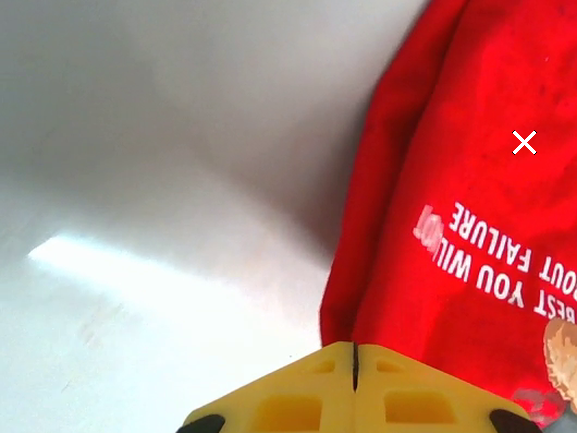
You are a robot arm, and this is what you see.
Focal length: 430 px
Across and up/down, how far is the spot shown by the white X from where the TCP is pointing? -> right: 59 mm; up: 27 mm
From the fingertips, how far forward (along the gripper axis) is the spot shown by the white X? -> 76 mm
